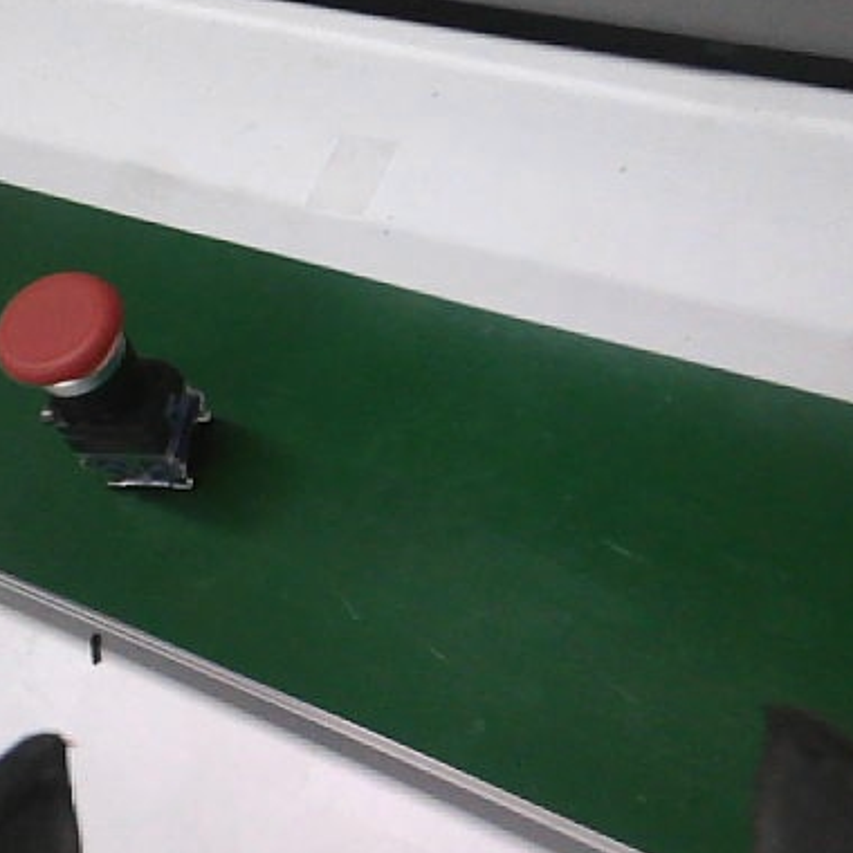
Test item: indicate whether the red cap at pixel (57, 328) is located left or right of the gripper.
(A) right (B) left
(B)

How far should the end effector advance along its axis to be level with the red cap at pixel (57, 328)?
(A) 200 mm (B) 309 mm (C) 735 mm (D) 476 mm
(A)

